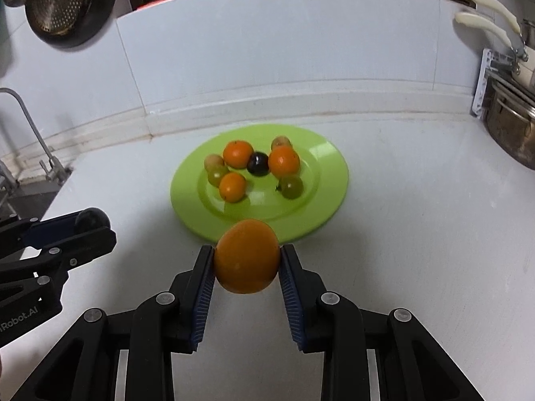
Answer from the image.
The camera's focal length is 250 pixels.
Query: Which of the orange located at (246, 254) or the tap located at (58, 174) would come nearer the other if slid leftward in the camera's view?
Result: The orange
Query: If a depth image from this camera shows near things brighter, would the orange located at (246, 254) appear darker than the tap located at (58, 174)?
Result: No
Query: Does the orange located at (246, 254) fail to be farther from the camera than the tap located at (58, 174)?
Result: Yes
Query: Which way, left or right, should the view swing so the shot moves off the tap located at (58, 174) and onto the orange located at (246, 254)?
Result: Right
